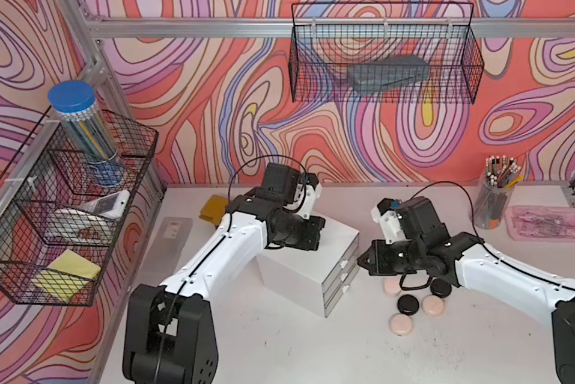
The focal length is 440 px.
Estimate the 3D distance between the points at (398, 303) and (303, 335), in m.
0.221
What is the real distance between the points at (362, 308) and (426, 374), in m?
0.195
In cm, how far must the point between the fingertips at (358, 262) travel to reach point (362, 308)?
12.9
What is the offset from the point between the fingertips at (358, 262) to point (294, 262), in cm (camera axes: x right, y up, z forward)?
-13.2, 0.3, -1.8
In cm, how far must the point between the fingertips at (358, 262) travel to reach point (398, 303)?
15.1
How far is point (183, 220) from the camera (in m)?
1.117
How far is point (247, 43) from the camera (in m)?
0.963
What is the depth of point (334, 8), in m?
0.908
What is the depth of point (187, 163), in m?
1.207
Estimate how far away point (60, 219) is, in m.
0.717
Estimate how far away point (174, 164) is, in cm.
120.5
